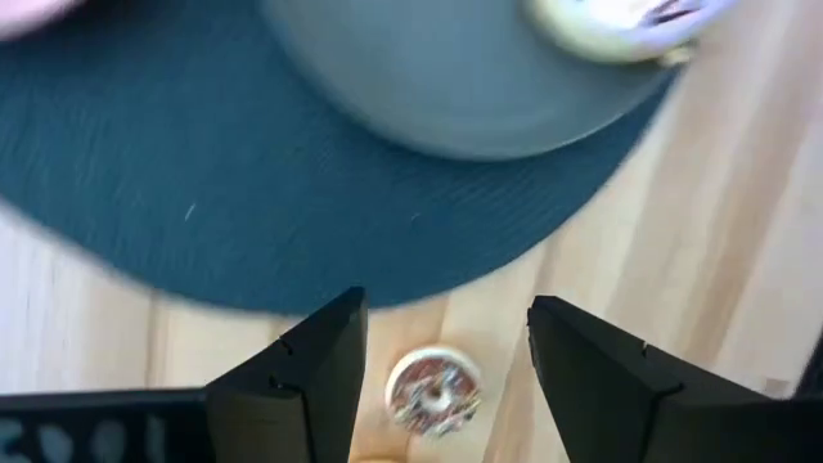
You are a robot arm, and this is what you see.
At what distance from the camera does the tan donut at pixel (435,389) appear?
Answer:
20.9 cm
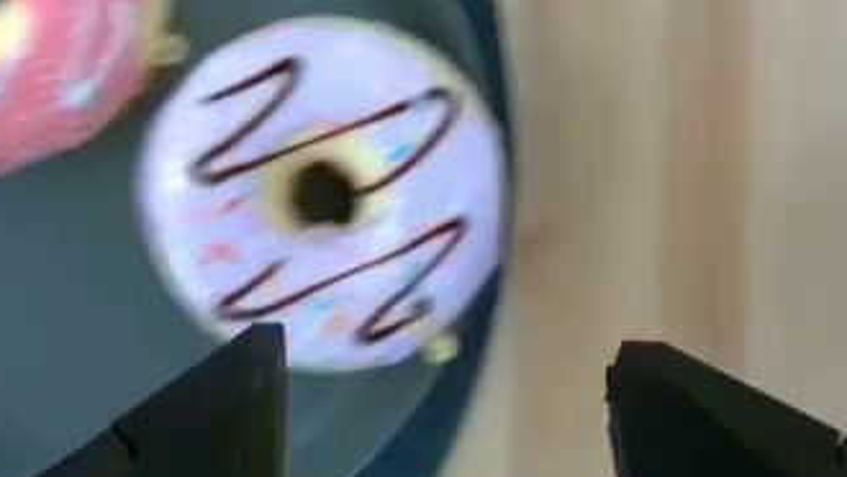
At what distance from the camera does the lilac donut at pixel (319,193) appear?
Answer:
18.6 cm
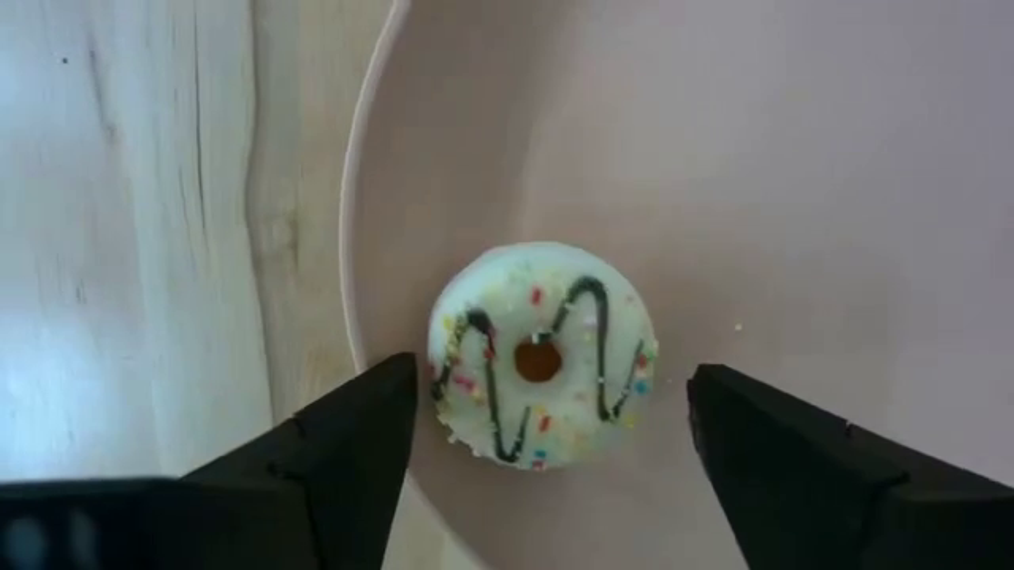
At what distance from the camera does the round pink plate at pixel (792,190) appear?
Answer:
10.2 cm
